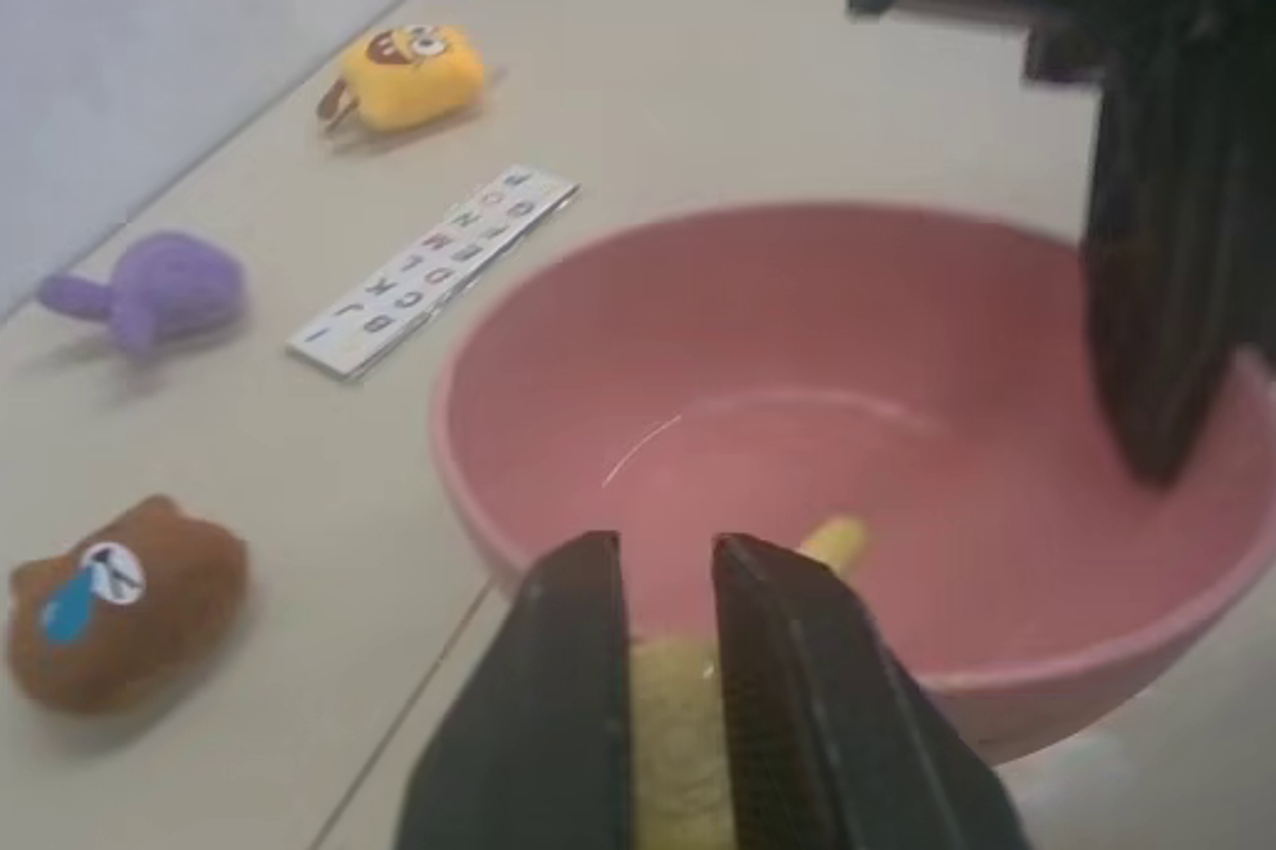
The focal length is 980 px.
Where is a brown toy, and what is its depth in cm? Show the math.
Location: (127, 608)
Edge pixels: (90, 537), (167, 684)
Span in pixels = sqrt((167 - 90)^2 + (684 - 537)^2) = 166 px
True span: about 6.6 cm
Depth = focal length * true span / span in pixels = 980 * 6.6 / 166 = 39.0 cm
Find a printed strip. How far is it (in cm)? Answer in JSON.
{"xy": [434, 271], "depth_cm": 54.3}
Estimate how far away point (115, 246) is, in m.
0.635
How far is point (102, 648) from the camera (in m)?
0.366
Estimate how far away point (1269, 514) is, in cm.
14.0
